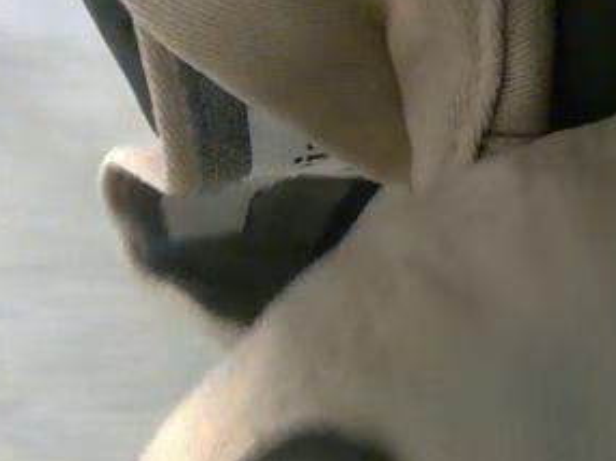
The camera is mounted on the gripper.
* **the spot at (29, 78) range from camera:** 67.4 centimeters
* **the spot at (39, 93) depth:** 67.1 centimeters
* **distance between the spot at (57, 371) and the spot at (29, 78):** 22.5 centimeters
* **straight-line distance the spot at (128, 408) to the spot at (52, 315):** 8.4 centimeters
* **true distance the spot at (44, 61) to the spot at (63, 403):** 26.0 centimeters
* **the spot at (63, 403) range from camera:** 60.6 centimeters
